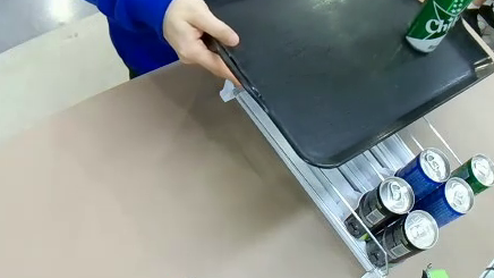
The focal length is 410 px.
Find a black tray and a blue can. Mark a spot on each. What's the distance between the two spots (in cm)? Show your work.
Black tray: pixel (324, 58), depth: about 50.1 cm
Blue can: pixel (427, 171), depth: about 52.0 cm
Gap across the image: about 20.0 cm
Depth gap = 52.0 - 50.1 = 1.9 cm
Total distance = sqrt(gap across the image^2 + depth gap^2) = sqrt(20.0^2 + 1.9^2) = 20.1 cm
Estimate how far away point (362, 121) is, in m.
0.475
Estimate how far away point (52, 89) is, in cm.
151.8
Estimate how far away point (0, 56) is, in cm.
150.9
